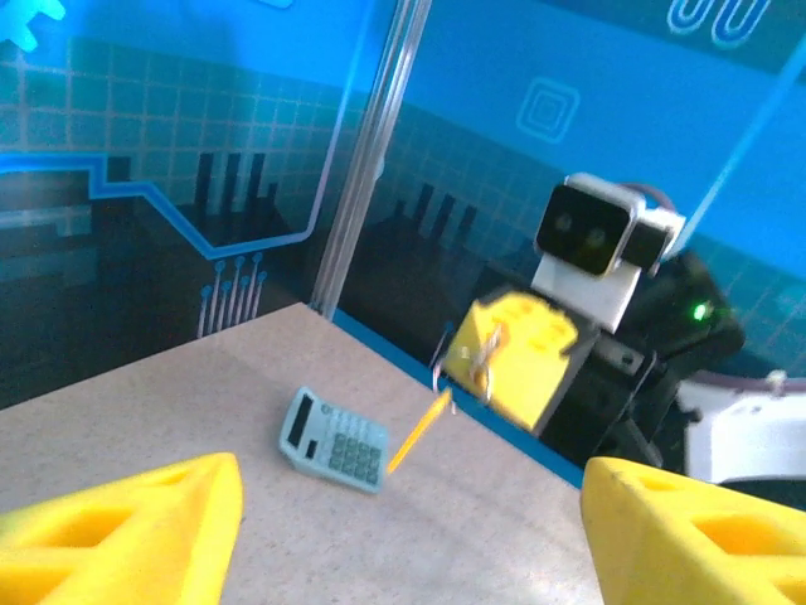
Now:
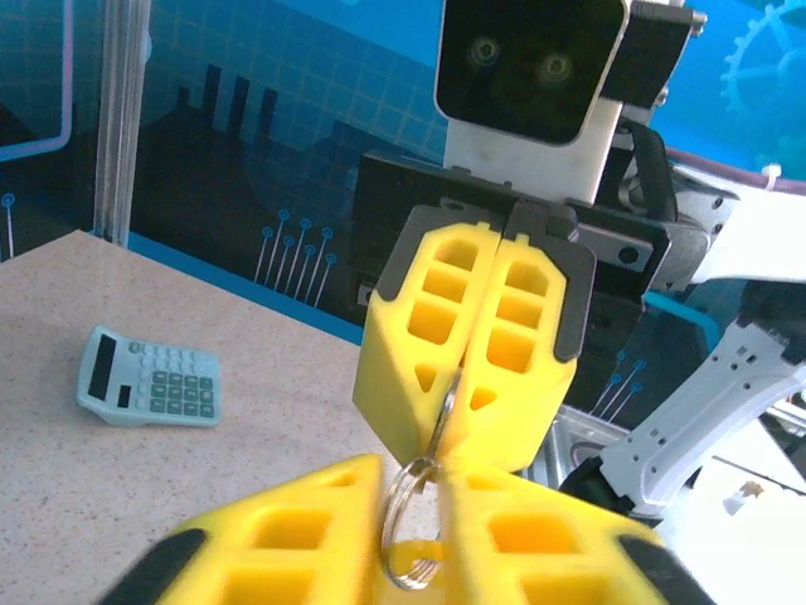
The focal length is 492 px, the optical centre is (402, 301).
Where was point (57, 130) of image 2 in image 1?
[305, 227]
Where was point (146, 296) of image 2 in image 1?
[340, 366]
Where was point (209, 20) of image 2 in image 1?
[431, 151]
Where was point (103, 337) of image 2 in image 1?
[305, 395]
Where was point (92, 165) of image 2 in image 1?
[321, 254]
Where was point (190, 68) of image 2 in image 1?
[410, 186]
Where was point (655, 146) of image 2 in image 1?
moved
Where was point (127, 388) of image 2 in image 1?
[314, 443]
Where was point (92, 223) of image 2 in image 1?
[311, 298]
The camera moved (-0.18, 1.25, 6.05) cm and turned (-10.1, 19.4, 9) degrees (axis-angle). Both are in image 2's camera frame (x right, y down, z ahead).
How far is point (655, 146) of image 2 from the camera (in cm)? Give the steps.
Same point in image 1: it moved, so can't triangulate
Estimated depth ~ 21.8 cm
